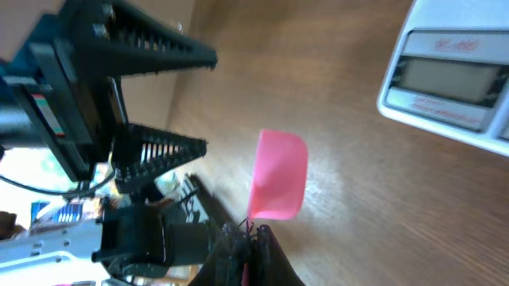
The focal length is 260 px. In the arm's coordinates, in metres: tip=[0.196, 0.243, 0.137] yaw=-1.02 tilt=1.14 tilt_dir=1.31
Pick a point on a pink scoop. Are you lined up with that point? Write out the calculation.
Pink scoop: pixel (278, 186)
Going straight down, the gripper lands at: (435, 230)
Gap right in the picture ≈ 0.004 m
Gap up in the picture ≈ 0.018 m
Picture right, in the arm's axes = (cos(yaw), sin(yaw)) = (cos(-1.02), sin(-1.02)) = (0.523, -0.852)
Picture up, in the arm's axes = (-sin(yaw), cos(yaw)) = (0.852, 0.523)
Move = gap right * picture right + gap up * picture up = 0.004 * (0.523, -0.852) + 0.018 * (0.852, 0.523) = (0.017, 0.006) m
New position = tip + move = (0.196, 0.243) + (0.017, 0.006) = (0.213, 0.249) m
Length of the move = sqrt(0.017^2 + 0.006^2) = 0.018 m
Lined up (within 0.02 m)? 0.018 < 0.02, so yes
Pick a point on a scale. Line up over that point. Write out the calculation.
Scale: pixel (444, 91)
Going straight down, the gripper lands at: (435, 230)
Gap right in the picture ≈ 0.028 m
Gap up in the picture ≈ 0.085 m
Picture right, in the arm's axes = (cos(yaw), sin(yaw)) = (cos(-1.02), sin(-1.02)) = (0.523, -0.852)
Picture up, in the arm's axes = (-sin(yaw), cos(yaw)) = (0.852, 0.523)
Move = gap right * picture right + gap up * picture up = 0.028 * (0.523, -0.852) + 0.085 * (0.852, 0.523) = (0.087, 0.021) m
New position = tip + move = (0.196, 0.243) + (0.087, 0.021) = (0.283, 0.264) m
Length of the move = sqrt(0.087^2 + 0.021^2) = 0.089 m
Lined up to begin with (within 0.02 m)? 0.089 >= 0.02, so no
